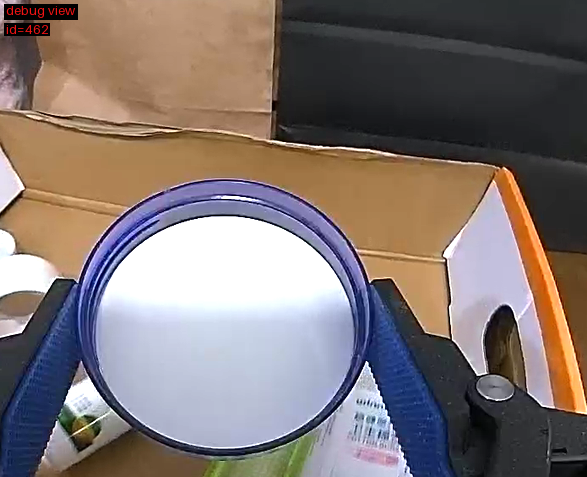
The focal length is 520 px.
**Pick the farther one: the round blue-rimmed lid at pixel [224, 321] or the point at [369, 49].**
the point at [369, 49]

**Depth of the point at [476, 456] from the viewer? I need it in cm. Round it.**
7 cm

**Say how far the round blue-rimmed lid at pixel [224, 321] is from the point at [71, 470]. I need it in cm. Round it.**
12 cm

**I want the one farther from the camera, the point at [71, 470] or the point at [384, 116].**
the point at [384, 116]

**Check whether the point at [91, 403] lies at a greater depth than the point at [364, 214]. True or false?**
false

